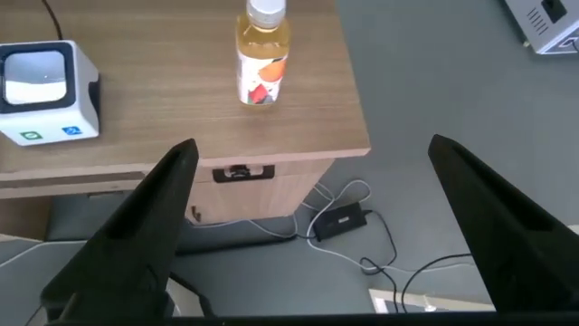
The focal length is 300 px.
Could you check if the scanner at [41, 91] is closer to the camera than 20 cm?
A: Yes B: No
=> B
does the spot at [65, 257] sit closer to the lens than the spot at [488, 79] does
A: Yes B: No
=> A
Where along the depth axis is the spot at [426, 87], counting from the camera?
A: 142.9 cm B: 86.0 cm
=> A
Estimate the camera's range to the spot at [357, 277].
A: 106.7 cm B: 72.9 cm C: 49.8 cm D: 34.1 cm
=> A
